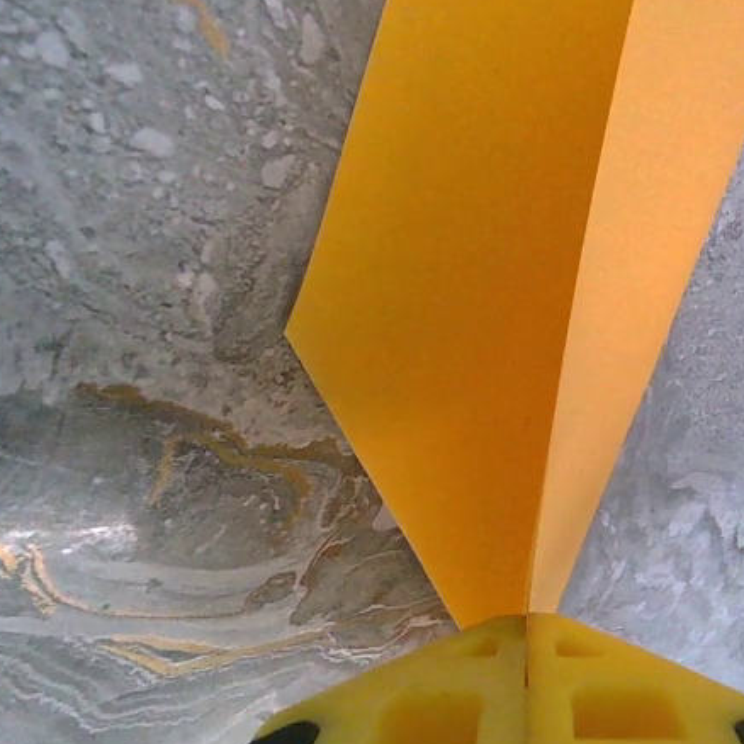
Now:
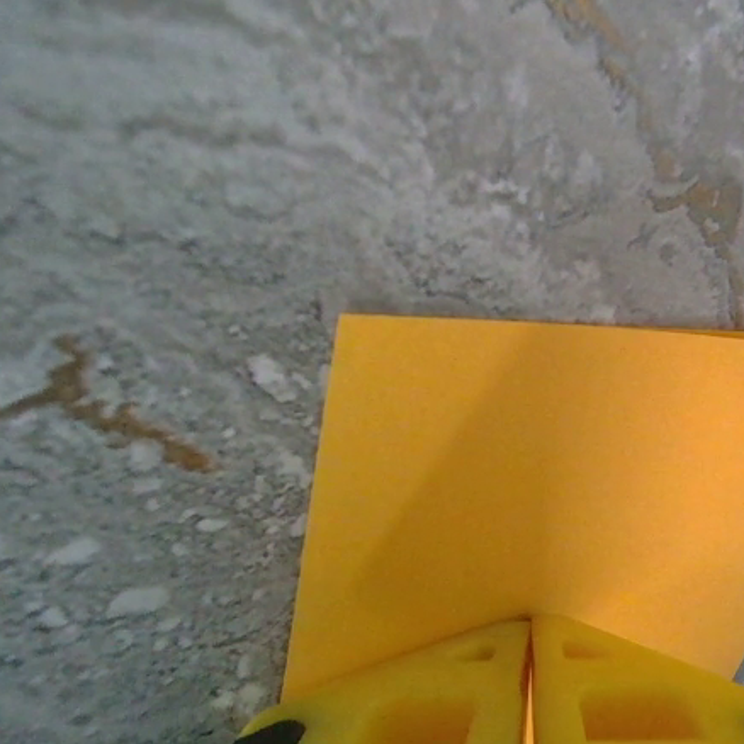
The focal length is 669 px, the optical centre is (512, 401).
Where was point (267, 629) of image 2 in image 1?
[229, 224]
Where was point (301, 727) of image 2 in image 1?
on the gripper
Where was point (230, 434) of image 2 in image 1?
[241, 33]
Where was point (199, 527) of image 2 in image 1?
[206, 100]
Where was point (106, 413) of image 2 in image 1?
out of view
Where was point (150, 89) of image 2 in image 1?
out of view
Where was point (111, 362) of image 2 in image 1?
out of view
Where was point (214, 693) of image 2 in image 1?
[181, 266]
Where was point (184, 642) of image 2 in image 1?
[173, 201]
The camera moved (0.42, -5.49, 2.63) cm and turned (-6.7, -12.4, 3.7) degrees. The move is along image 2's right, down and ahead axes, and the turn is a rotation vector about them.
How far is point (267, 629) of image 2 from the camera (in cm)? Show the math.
Match in image 1: (229, 224)
Lens distortion: small
With the camera's turn undone = (229, 224) rotated by (6.7, 12.4, -3.7) degrees = (368, 166)
Parallax in y = 166 - 629 = -463 px
Pixels from centre = 166 - 401 = -235 px
Depth = (focal length × move down - pixels from centre × move ahead) / parallax = (669 × (-5.49) - (-235) × 2.63) / (-463) = (-3672.81 - (-618.05)) / (-463) = -3054.76 / (-463) = 6.6 cm
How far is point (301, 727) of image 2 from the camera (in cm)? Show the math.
Match in image 1: it moves with the camera, so can't triangulate
Estimated depth ≈ 6.2 cm
